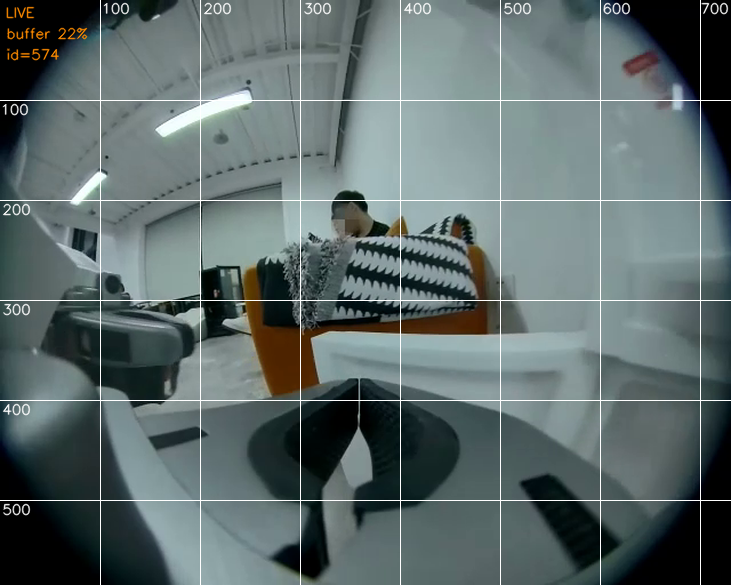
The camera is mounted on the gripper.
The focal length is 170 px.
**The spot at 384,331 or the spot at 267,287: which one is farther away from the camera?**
the spot at 384,331

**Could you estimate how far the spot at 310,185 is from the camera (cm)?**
266.5 centimetres

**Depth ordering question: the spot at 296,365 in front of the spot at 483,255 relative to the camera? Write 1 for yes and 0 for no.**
1

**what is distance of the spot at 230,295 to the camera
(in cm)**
237.5 centimetres

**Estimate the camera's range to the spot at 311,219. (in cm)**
267.5 centimetres

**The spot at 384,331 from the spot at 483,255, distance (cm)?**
40.2 centimetres

